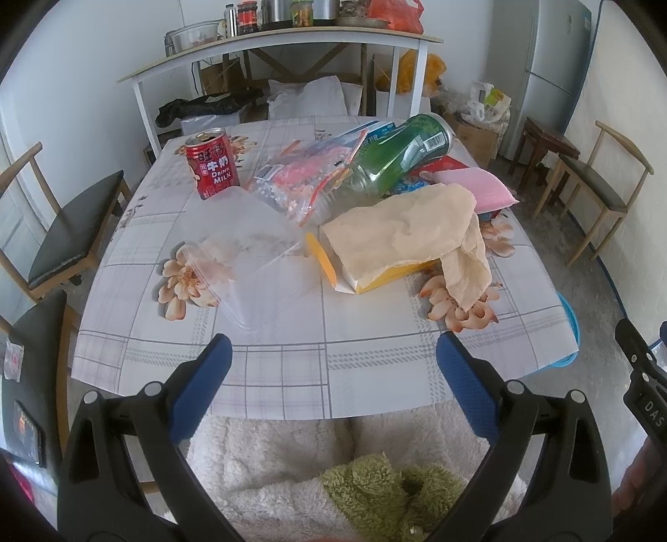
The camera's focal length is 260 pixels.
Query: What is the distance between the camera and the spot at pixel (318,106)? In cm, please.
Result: About 117.2cm
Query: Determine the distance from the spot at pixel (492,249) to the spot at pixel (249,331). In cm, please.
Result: About 28.8cm
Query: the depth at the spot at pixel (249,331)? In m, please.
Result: About 0.208m
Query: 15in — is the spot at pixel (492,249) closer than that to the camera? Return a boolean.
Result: True
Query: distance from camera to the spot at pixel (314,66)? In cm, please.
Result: About 130.9cm
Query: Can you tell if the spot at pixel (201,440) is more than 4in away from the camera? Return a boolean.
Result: True
